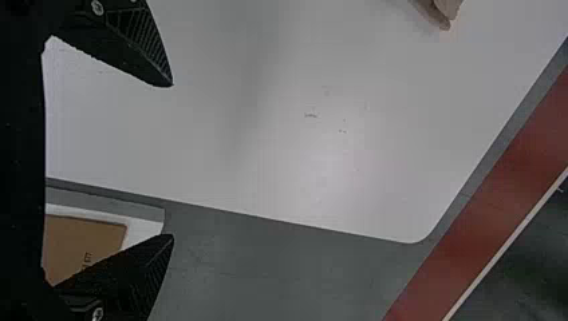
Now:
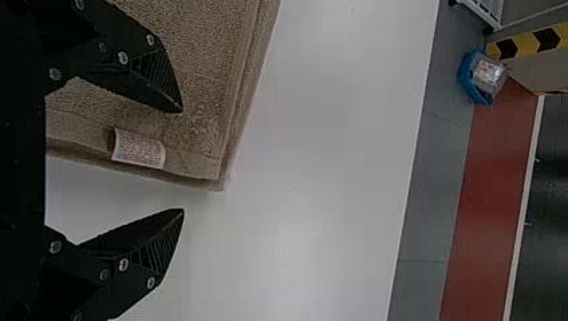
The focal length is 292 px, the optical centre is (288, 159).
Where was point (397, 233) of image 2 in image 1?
[510, 111]
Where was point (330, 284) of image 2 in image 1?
[459, 125]
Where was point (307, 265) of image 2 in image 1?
[454, 106]
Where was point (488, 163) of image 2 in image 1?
[553, 121]
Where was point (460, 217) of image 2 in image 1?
[500, 163]
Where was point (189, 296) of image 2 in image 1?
[396, 95]
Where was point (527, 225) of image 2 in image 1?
[558, 191]
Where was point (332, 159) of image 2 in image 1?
[502, 37]
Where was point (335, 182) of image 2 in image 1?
[495, 55]
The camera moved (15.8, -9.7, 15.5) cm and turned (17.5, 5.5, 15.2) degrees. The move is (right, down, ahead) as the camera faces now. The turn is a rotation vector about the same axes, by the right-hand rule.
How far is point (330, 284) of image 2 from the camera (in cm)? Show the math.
Same point in image 1: (459, 125)
Lens distortion: small
Corrected for the turn = (459, 125) rotated by (-17.5, -5.5, -15.2) degrees = (420, 175)
Disparity in y = 175 - 284 = -109 px
Pixels from centre = 175 - 159 = 16 px
Depth = (focal length × move down - pixels from centre × move ahead) / disparity = (292 × (-9.7) - 16 × 15.5) / (-109) = (-2832.4 - 248) / (-109) = -3080.4 / (-109) = 28.3 cm
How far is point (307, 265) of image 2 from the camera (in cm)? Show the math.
Same point in image 1: (454, 106)
Lens distortion: small
Corrected for the turn = (454, 106) rotated by (-17.5, -5.5, -15.2) degrees = (408, 160)
Disparity in y = 160 - 265 = -105 px
Pixels from centre = 160 - 159 = 1 px
Depth = (focal length × move down - pixels from centre × move ahead) / disparity = (292 × (-9.7) - 1 × 15.5) / (-105) = (-2832.4 - 15.5) / (-105) = -2847.9 / (-105) = 27.1 cm
